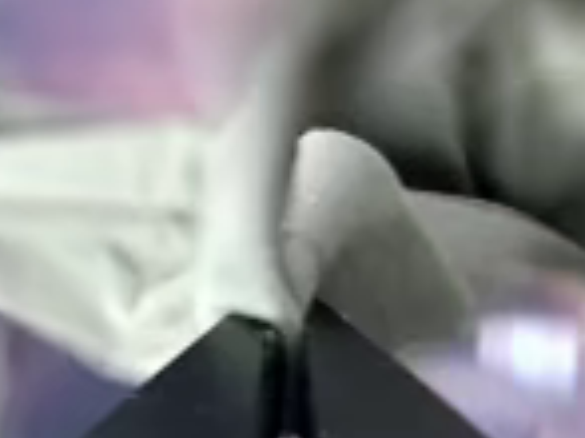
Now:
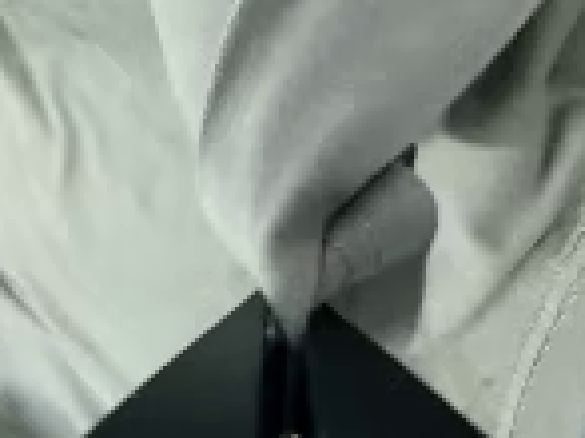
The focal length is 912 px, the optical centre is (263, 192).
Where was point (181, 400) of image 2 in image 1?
on the gripper
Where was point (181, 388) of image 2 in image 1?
on the gripper
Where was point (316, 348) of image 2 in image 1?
on the gripper
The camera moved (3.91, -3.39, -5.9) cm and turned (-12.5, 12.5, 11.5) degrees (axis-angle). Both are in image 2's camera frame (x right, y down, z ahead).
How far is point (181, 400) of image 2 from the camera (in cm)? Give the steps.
Match in image 1: it moves with the camera, so can't triangulate
Depth ~ 11.7 cm
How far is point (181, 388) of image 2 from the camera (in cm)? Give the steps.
Match in image 1: it moves with the camera, so can't triangulate
Depth ~ 12.1 cm
